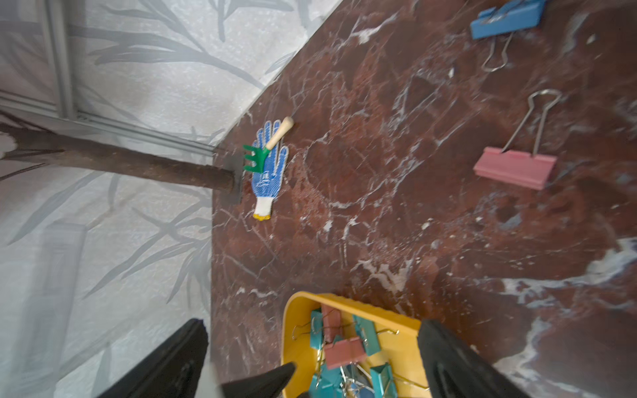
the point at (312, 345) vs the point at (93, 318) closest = the point at (312, 345)
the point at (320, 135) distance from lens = 413 millimetres
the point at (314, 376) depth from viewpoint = 325 millimetres
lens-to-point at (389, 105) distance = 315 millimetres
